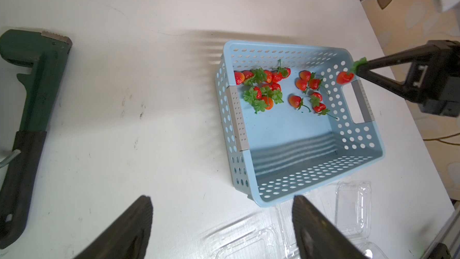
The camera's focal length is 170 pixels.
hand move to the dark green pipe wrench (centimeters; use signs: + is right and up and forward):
-22.7, +4.9, +15.4
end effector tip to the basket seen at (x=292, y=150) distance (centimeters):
28.3
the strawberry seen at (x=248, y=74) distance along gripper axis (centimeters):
26.5
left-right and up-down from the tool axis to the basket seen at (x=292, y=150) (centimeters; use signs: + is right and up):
+13.9, -13.9
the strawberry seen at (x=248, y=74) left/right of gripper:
right
